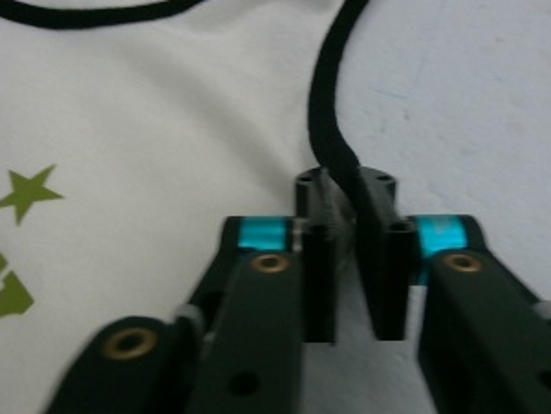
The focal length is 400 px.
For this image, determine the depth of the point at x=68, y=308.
Approx. 0.107 metres.
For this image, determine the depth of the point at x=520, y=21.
Approx. 0.153 metres.
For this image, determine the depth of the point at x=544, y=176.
Approx. 0.119 metres.
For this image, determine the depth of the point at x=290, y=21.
Approx. 0.156 metres.
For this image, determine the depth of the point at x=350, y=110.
Approx. 0.134 metres.
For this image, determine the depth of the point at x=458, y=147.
Approx. 0.125 metres.
